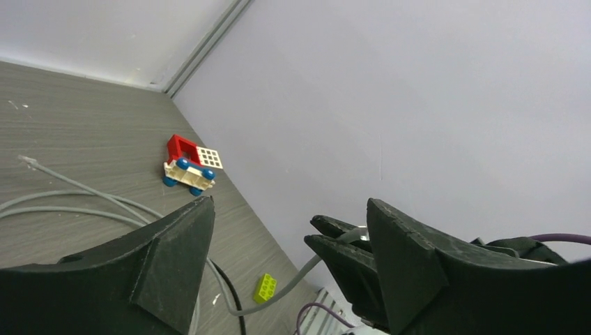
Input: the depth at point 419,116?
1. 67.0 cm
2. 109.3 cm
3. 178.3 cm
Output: 1
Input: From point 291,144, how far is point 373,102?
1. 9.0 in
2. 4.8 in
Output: 1
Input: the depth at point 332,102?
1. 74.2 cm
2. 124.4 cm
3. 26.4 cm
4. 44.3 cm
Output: 1
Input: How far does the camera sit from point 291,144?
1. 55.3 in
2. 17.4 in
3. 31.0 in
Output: 3
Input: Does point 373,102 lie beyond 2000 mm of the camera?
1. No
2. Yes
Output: 1
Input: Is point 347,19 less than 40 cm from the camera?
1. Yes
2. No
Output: 2
